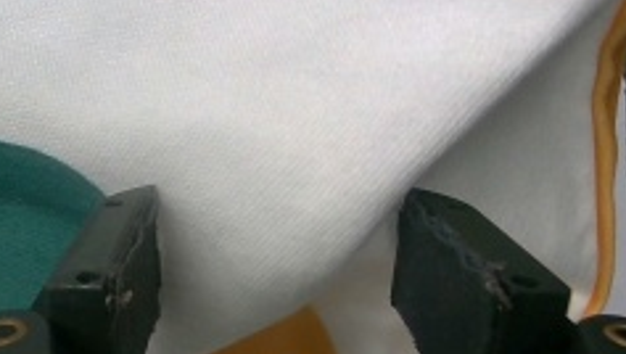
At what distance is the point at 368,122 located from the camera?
11.2 centimetres

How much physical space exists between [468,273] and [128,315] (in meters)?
0.047

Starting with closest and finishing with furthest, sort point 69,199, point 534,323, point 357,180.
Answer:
1. point 534,323
2. point 357,180
3. point 69,199

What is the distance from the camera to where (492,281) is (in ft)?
0.255

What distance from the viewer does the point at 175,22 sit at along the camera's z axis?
0.142 metres

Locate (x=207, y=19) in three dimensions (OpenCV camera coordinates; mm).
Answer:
(-26, -38, 140)

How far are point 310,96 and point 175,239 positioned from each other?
0.137ft

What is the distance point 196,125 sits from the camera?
124 mm

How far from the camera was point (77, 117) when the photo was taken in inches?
5.29

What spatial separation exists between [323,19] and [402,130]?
0.121 ft

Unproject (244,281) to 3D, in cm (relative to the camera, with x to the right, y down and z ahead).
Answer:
(-1.4, 2.1, 11.4)

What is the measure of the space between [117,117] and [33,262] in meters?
0.049

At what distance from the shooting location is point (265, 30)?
13.5cm

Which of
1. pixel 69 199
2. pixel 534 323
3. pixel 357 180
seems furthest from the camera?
pixel 69 199

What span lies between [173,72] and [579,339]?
0.329 feet

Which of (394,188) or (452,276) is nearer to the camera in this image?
(452,276)

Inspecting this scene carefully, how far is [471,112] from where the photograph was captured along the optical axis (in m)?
0.110

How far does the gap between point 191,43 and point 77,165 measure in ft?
0.133

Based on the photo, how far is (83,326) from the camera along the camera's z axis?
6.9 cm

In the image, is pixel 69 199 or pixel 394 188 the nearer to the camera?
pixel 394 188

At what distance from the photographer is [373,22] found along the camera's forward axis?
126 millimetres

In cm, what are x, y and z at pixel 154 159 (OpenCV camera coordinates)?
(-3.6, -0.4, 12.6)
